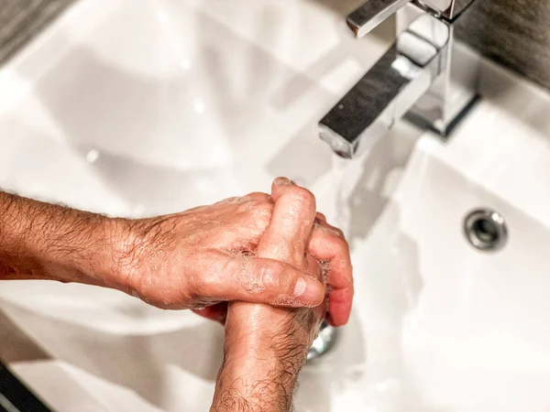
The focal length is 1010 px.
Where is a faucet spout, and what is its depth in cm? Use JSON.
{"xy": [388, 88], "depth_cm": 59.8}
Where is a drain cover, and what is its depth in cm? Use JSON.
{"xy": [486, 230], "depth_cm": 67.6}
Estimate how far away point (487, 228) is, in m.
0.675
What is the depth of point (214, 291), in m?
0.559
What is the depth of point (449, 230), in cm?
68.7
